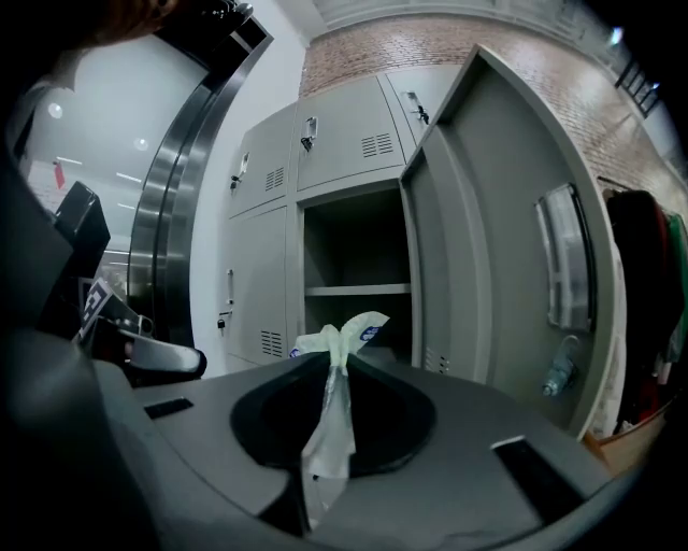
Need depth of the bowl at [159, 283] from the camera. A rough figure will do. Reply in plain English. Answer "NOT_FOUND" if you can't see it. NOT_FOUND
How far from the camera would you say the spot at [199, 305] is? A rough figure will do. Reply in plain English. Somewhere near 17 inches.
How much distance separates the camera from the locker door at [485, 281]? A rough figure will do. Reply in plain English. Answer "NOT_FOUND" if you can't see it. 5 inches or so.
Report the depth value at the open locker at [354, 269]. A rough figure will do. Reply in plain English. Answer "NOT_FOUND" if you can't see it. About 26 inches from the camera.
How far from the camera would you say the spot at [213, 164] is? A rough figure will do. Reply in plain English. Depth: 18 inches.
